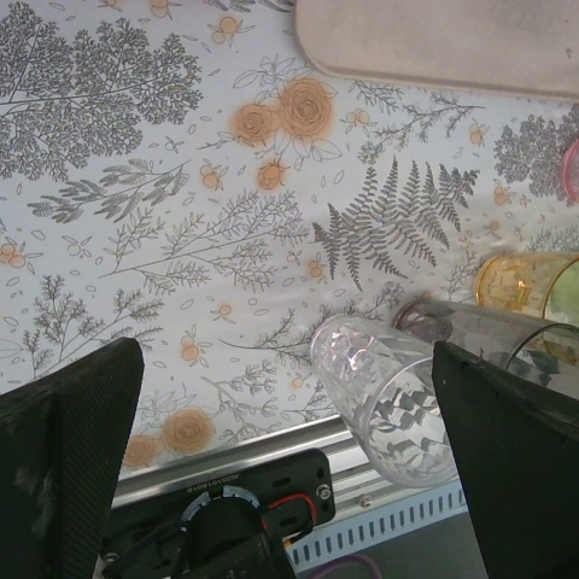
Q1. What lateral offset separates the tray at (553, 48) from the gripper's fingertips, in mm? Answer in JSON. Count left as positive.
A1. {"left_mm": -226}

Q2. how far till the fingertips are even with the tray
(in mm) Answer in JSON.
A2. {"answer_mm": 335}

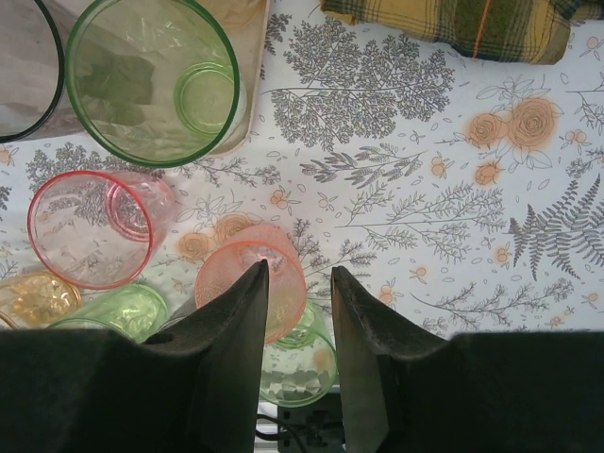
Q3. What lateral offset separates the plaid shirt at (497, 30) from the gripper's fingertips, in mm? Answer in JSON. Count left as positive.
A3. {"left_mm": -149}

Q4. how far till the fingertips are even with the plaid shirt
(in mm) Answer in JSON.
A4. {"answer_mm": 215}

